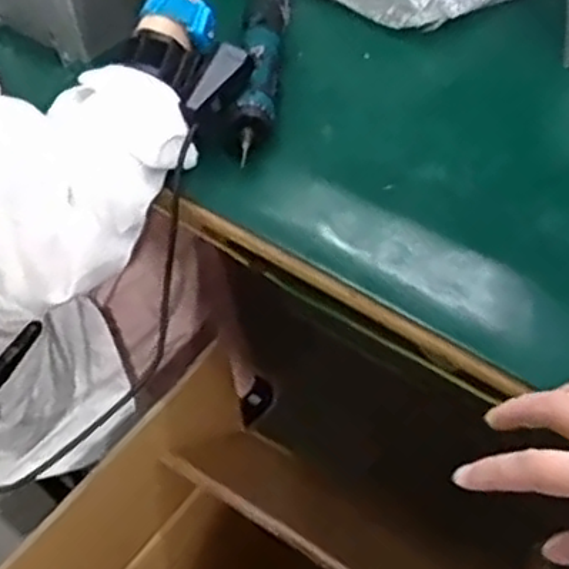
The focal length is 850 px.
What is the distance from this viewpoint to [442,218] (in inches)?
24.07

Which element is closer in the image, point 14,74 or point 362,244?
point 362,244

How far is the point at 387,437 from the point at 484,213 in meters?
0.682

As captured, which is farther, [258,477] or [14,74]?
[258,477]

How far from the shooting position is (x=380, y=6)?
787 mm

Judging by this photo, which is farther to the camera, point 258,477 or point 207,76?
point 258,477

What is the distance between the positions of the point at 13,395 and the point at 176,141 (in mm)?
313

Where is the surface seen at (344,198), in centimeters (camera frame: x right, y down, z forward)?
(4.6, -6.6, 64.4)

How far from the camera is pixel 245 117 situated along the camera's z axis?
651 mm

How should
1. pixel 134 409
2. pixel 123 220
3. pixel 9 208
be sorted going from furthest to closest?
pixel 134 409, pixel 123 220, pixel 9 208

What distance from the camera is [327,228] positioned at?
2.132 ft

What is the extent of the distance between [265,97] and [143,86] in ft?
0.320

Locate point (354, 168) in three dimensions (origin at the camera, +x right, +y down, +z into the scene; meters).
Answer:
(0.055, -0.091, 0.662)

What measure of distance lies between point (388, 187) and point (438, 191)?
0.038 meters

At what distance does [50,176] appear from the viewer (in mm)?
581

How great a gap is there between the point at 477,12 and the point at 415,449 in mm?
647

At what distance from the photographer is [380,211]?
62.7 centimetres

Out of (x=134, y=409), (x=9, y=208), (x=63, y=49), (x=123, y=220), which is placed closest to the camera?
(x=9, y=208)

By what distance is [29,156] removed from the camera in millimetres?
575

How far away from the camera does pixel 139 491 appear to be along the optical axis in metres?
0.840

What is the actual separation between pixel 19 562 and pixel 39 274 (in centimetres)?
31.1

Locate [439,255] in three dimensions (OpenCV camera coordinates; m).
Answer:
(0.113, -0.021, 0.611)

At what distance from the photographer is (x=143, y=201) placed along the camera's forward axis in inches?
24.63
